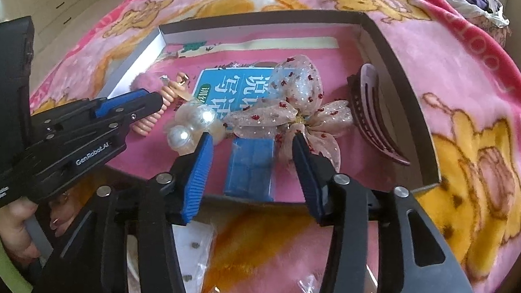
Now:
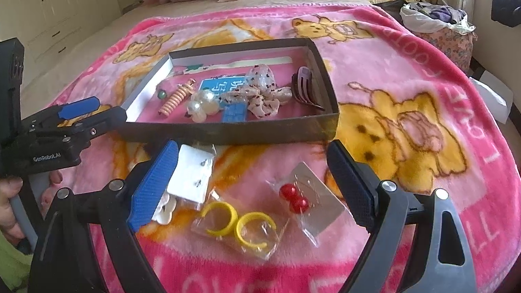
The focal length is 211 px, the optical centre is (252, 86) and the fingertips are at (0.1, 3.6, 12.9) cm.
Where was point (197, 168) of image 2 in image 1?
[187, 252]
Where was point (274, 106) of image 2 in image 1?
[326, 150]
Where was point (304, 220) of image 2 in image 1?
out of view
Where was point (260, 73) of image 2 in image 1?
[297, 73]
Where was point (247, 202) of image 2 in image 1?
out of view
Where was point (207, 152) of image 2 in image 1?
[201, 227]
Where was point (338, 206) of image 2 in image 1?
out of view
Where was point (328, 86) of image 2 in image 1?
[410, 107]
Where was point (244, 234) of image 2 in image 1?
out of view
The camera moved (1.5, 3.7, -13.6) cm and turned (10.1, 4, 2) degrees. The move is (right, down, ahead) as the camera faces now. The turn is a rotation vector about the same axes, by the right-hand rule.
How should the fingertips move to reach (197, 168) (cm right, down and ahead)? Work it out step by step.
Match in image 1: (187, 252)
Lens distortion: too large to triangulate
Estimated depth ≈ 21.3 cm
Right of the camera ≈ -6.0 cm
Down from the camera ≈ 9.0 cm
Offset = (right, down, depth) − fingertips = (-6.0, 9.0, 21.3) − (0.1, 3.6, 12.9) = (-6.1, 5.4, 8.4) cm
Between the fingers? no
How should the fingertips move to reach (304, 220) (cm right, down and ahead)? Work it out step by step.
Match in image 1: out of view, so can't triangulate
Estimated depth ≈ 14.9 cm
Right of the camera ≈ 4.4 cm
Down from the camera ≈ 11.4 cm
Offset = (right, down, depth) − fingertips = (4.4, 11.4, 14.9) − (0.1, 3.6, 12.9) = (4.3, 7.8, 2.0) cm
Between the fingers? no
